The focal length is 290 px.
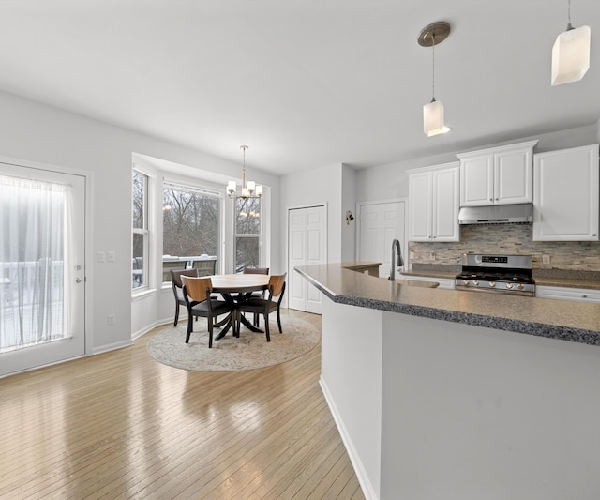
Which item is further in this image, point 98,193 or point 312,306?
point 312,306

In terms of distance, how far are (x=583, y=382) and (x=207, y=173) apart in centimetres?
476

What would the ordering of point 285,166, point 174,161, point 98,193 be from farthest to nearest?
point 285,166
point 174,161
point 98,193

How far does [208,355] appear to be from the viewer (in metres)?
3.17

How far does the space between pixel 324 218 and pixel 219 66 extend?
324cm

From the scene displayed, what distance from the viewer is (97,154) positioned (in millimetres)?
3318

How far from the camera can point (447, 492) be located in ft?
3.52

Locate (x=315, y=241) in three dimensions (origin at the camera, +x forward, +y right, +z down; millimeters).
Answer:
(5363, 286, -156)

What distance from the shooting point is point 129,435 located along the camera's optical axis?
186cm

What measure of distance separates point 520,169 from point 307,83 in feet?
9.07

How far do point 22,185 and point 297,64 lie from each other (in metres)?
2.83

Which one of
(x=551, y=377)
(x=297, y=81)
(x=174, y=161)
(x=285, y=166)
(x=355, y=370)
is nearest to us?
(x=551, y=377)

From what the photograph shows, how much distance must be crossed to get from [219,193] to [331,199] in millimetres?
2081

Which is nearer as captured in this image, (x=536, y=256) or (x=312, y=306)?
(x=536, y=256)

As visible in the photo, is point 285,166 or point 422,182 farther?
point 285,166

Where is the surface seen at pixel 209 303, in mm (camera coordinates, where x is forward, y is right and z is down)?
(3371, -1052, 621)

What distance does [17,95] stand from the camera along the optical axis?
2.75m

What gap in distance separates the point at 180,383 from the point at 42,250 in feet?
6.43

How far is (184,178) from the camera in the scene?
16.0ft

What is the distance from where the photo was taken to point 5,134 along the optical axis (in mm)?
2703

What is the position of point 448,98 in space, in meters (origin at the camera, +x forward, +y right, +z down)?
(2.75, 1.41, -1.44)

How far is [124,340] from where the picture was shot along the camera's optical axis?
139 inches

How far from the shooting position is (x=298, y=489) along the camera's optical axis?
1463mm
